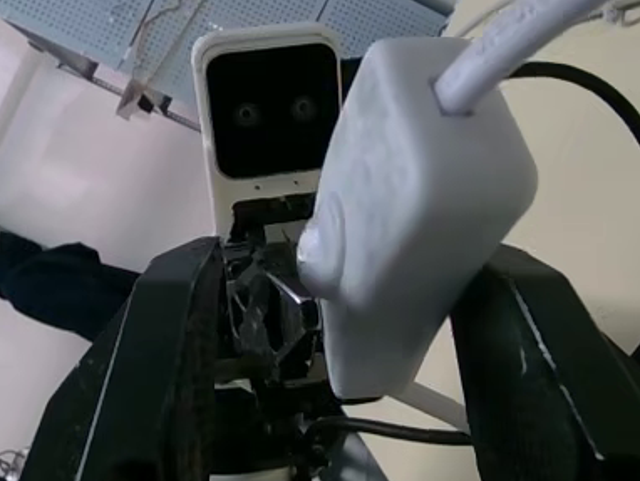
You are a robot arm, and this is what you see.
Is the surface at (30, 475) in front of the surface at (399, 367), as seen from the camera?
yes

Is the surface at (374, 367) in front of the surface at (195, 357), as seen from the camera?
no

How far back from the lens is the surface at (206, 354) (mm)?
82 mm

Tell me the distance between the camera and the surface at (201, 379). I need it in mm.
78 mm

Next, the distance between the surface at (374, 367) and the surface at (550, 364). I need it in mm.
33 mm

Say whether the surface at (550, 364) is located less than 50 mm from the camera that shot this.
no

